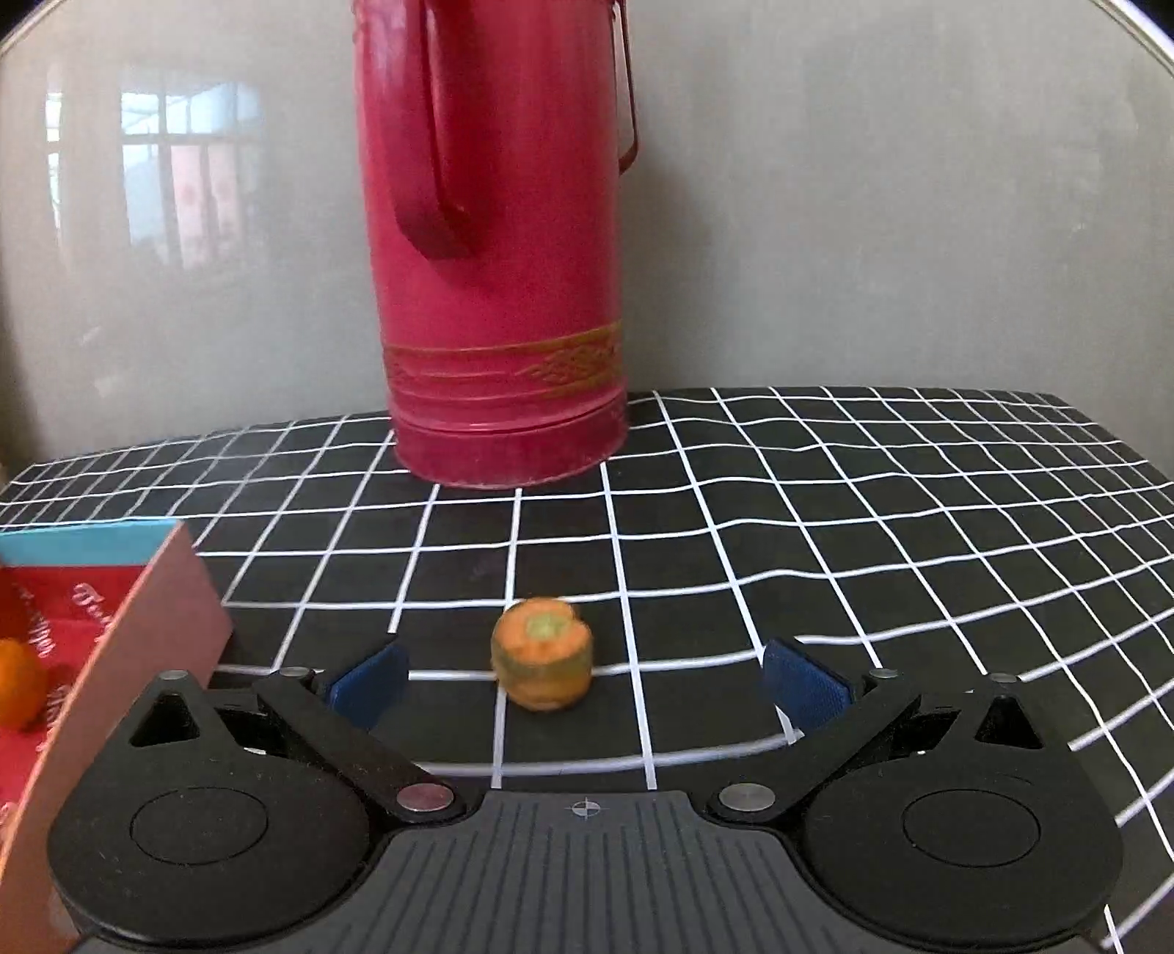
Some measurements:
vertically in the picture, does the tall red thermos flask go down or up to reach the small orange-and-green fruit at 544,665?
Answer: down
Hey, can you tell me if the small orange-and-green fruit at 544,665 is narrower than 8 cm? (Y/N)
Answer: Y
